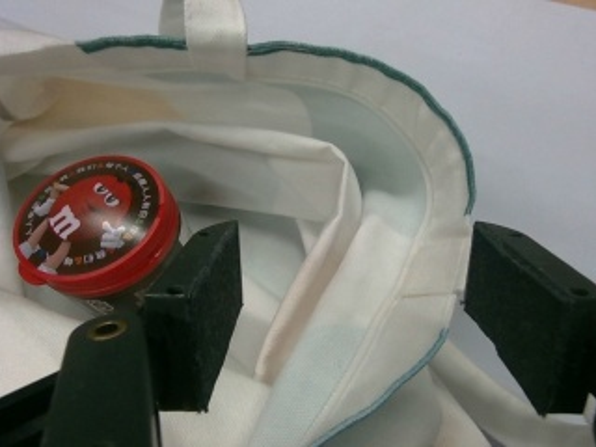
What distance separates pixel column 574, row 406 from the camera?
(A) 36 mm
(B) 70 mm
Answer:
B
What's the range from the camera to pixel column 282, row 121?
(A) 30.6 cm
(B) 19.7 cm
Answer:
B
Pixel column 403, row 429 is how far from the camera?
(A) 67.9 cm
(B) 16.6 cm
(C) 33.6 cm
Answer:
B
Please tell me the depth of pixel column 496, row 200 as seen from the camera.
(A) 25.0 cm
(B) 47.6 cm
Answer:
A
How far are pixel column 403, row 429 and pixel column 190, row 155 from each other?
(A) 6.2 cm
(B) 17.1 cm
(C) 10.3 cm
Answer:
B
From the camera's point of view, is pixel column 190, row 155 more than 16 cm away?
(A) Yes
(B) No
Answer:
A
